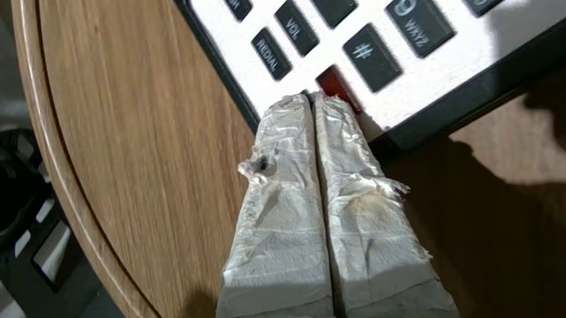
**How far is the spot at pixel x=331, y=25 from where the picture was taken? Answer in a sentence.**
The spot at pixel x=331, y=25 sits about 11.8cm away.

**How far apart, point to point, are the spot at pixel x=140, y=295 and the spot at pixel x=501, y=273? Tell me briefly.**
roughly 19.5cm

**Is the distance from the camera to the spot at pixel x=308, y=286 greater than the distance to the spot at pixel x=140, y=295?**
No

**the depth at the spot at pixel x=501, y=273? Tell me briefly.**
About 14.5cm.

